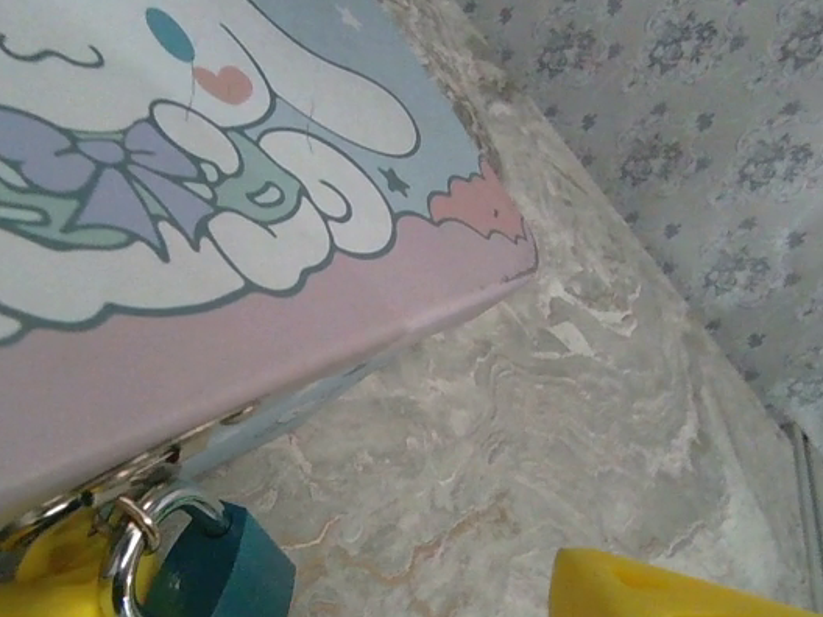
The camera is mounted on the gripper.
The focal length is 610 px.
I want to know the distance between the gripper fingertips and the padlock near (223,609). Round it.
Estimated at 0.02 m.
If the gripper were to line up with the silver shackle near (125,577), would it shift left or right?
From what I can see, left.
